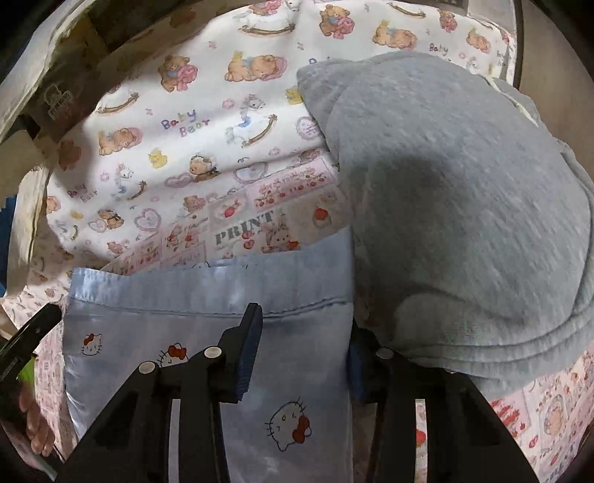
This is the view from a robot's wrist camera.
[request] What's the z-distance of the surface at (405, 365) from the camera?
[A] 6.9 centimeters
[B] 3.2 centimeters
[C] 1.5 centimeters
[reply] A
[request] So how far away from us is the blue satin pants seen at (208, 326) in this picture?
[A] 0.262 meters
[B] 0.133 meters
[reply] B
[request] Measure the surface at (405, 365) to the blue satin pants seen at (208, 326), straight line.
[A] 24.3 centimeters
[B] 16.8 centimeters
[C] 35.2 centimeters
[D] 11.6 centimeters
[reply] D
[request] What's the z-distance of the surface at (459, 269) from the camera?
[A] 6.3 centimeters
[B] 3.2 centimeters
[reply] A
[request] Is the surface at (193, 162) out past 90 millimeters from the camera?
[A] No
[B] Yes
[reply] B
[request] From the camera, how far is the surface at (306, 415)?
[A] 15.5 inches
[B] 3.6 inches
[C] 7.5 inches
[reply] B
